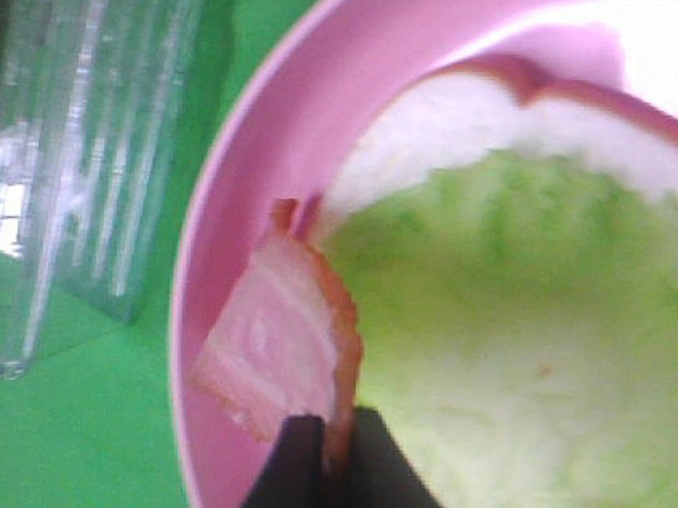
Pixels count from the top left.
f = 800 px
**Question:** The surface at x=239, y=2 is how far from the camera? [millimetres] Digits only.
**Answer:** 234

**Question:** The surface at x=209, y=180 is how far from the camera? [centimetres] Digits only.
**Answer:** 20.3

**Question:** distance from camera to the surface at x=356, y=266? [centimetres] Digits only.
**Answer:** 18.6

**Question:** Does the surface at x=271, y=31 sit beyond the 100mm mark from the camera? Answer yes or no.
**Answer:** Yes

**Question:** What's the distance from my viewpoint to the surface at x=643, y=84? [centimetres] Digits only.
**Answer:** 16.7

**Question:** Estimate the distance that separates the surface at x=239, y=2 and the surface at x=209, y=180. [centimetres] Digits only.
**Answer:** 6.3

